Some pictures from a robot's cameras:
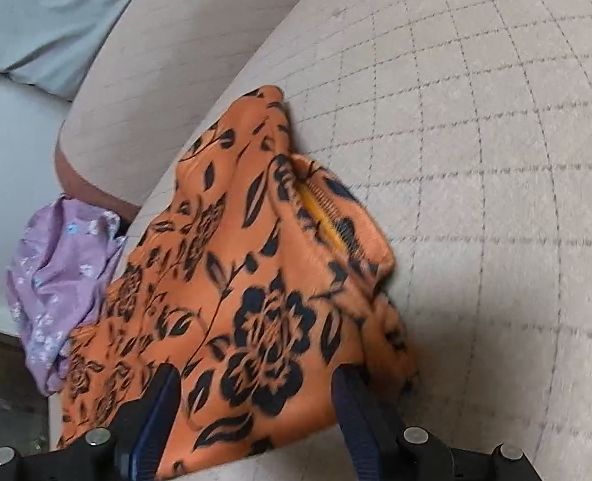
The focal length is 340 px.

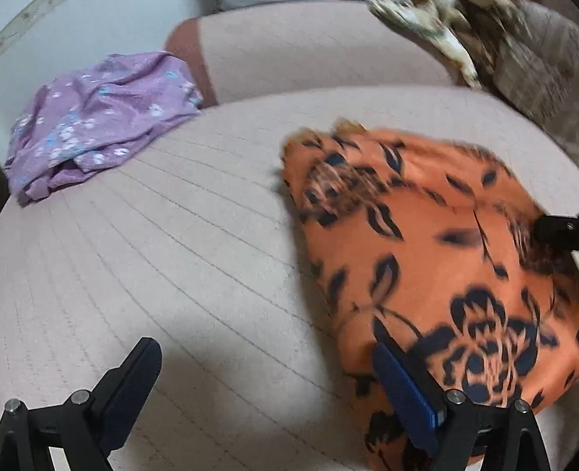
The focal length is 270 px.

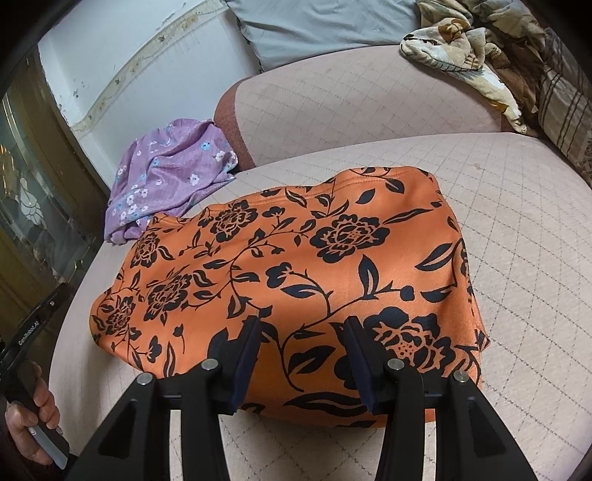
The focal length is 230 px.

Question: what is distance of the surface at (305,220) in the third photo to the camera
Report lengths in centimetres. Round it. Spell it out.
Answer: twenty-six centimetres

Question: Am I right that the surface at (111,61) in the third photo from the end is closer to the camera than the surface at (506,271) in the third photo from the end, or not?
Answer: no

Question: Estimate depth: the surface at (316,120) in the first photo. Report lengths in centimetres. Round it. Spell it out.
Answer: twenty-six centimetres

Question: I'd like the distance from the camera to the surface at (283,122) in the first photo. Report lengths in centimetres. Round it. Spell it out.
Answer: twenty-one centimetres

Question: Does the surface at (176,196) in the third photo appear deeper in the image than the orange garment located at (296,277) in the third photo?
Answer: yes

